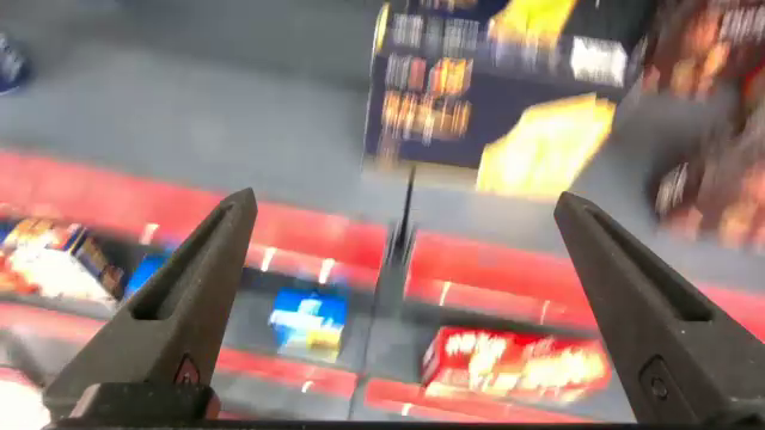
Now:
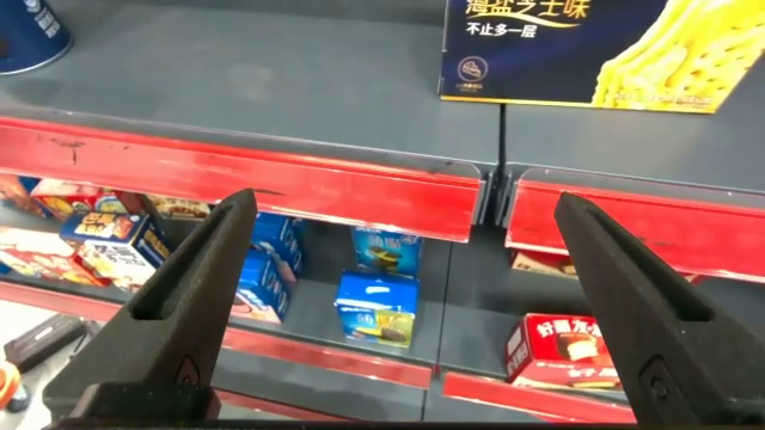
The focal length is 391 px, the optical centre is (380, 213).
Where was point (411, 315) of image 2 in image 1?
[340, 327]
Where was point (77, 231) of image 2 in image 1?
[9, 236]
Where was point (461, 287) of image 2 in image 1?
[390, 300]
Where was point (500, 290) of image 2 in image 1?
[422, 306]
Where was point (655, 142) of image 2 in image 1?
[518, 209]
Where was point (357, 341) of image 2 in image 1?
[290, 351]
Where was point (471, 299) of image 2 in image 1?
[397, 311]
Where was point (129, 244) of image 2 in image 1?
[68, 252]
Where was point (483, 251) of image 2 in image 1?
hidden
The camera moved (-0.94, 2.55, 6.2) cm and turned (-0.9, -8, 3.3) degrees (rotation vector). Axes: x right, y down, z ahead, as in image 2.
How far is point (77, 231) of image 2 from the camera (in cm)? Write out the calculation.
Same point in image 1: (9, 236)
Lens distortion: small
Without the rotation = (9, 236) rotated by (0.9, 8, -3.3) degrees = (103, 245)
Parallax in x = 103 - 77 = 26 px
Pixels from centre = 103 - 380 = -277 px
Depth = (focal length * move right - pixels from centre * move ahead) / parallax = (391 * (-0.94) - (-277) * 6.2) / 26 = (-367.54 - (-1717.4)) / 26 = 1349.86 / 26 = 51.9 cm
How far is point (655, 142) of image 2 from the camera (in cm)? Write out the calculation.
Same point in image 1: (518, 209)
Lens distortion: small
Without the rotation = (518, 209) rotated by (0.9, 8, -3.3) degrees = (582, 192)
Parallax in x = 582 - 655 = -73 px
Pixels from centre = 582 - 380 = 202 px
Depth = (focal length * move right - pixels from centre * move ahead) / parallax = (391 * (-0.94) - 202 * 6.2) / (-73) = (-367.54 - 1252.4) / (-73) = -1619.94 / (-73) = 22.2 cm
